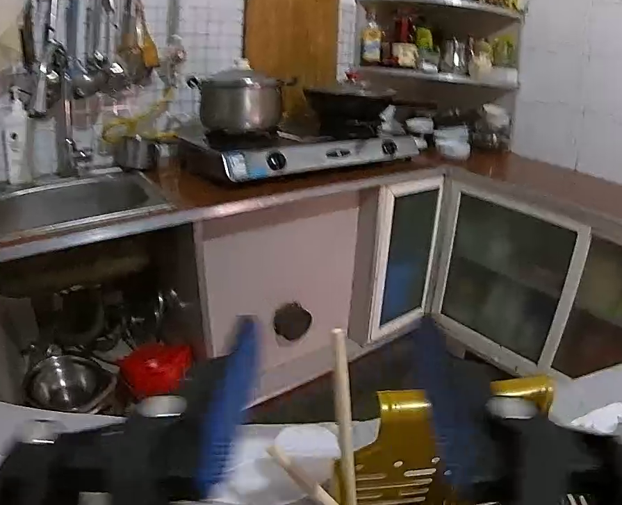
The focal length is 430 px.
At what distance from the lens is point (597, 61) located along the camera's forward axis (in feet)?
4.35

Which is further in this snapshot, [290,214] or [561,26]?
[561,26]

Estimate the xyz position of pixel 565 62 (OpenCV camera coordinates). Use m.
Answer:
(1.060, -0.780, 1.440)

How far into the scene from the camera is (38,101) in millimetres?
811

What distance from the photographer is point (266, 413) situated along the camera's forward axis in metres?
1.29

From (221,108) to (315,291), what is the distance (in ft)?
2.02

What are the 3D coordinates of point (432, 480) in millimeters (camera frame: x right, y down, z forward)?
(72, 140, 228)

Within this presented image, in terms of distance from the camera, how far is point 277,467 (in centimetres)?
33.2

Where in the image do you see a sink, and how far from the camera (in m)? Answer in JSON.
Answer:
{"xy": [64, 203], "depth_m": 0.925}

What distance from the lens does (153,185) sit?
41.90 inches

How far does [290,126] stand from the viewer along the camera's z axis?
1402 mm

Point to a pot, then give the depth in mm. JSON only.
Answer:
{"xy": [238, 105], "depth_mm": 1097}

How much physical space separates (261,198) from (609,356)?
1167 millimetres

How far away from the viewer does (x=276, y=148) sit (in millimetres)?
1099

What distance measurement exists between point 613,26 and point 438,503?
181.4cm

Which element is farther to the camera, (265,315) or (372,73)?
(372,73)

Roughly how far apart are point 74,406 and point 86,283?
1.237 ft

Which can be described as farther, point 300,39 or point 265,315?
point 300,39

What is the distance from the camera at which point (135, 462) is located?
0.07 metres
